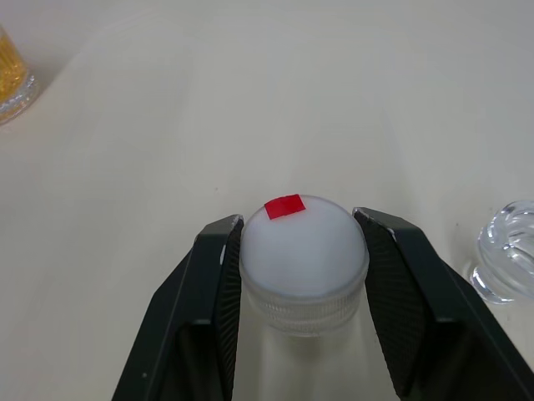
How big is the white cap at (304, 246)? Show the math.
Physical size ≈ 3.7 cm
Edge pixels: (304, 195), (304, 336)
Size in pixels = 336 - 195 = 141 px
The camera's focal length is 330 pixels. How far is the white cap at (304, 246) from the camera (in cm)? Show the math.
Distance from the camera = focal length · physical size / size in pixels = 330 · 3.7 / 141 = 8.7 cm
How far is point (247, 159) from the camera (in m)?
0.152
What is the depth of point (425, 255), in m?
0.066
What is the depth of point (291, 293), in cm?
7.5
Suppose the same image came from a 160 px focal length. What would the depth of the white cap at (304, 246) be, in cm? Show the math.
Distance from the camera = focal length · physical size / size in pixels = 160 · 3.7 / 141 = 4.2 cm
